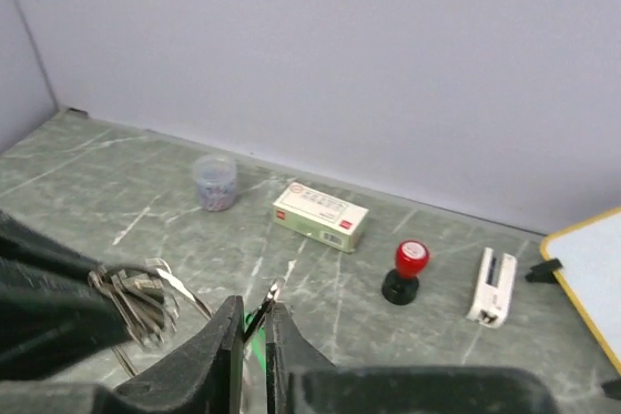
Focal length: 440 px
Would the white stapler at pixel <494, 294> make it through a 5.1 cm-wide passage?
Yes.
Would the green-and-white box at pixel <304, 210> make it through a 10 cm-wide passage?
Yes.
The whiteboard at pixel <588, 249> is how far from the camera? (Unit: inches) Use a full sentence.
The z-distance from the camera to the whiteboard at pixel <588, 249> is 19.5 in.
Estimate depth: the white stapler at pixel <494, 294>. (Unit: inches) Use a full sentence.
Relative to the camera, the white stapler at pixel <494, 294> sits at a depth of 19.0 in.
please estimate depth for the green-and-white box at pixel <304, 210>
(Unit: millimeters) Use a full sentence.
The range from the camera to the green-and-white box at pixel <304, 210> is 554 mm.
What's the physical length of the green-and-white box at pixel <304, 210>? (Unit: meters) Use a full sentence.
The span of the green-and-white box at pixel <304, 210> along its longest direction is 0.116 m.
